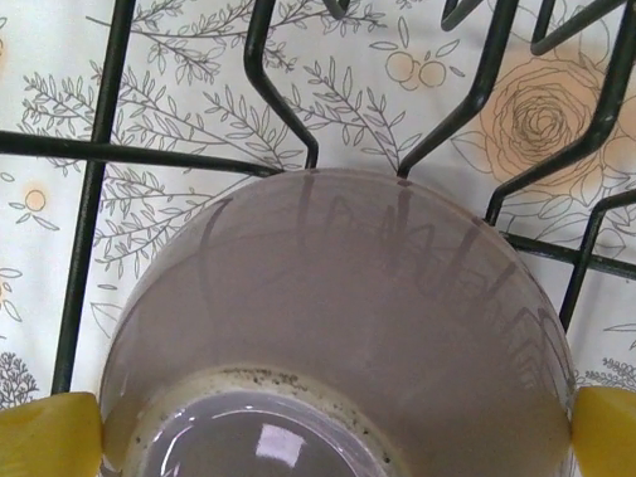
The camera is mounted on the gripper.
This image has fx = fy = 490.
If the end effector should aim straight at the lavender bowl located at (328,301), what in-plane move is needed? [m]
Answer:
0.002 meters left / 0.028 meters up
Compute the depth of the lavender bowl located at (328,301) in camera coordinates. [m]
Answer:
0.078 meters
